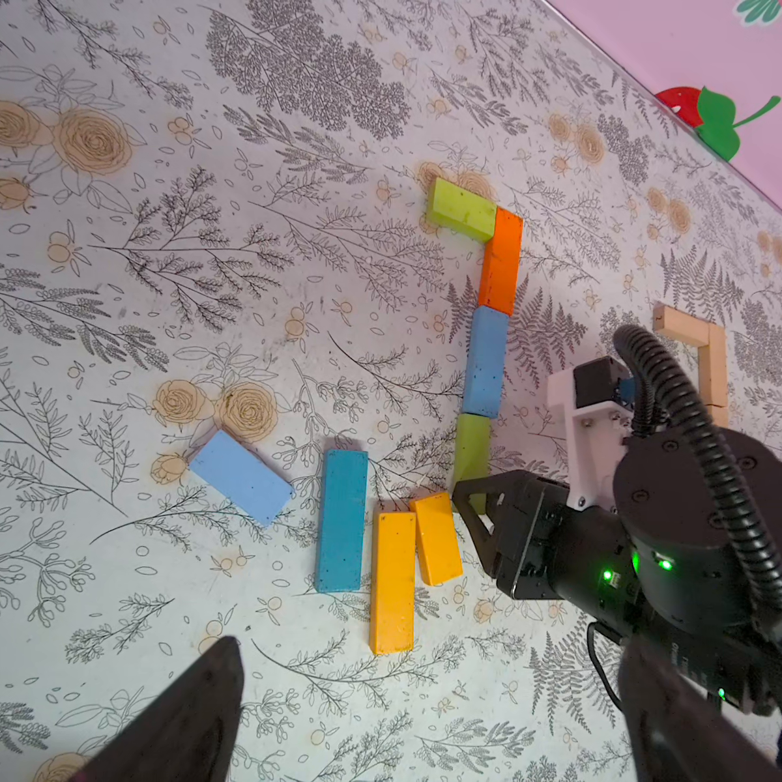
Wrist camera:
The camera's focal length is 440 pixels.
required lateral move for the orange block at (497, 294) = right
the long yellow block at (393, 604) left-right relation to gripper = left
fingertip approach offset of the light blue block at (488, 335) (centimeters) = 28.9
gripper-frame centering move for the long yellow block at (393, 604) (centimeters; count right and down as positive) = [-2.9, 16.7]
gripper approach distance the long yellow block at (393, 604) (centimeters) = 15.3
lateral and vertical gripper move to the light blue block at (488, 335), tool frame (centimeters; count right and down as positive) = [4.4, 2.8]
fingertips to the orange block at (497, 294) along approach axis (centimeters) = 31.2
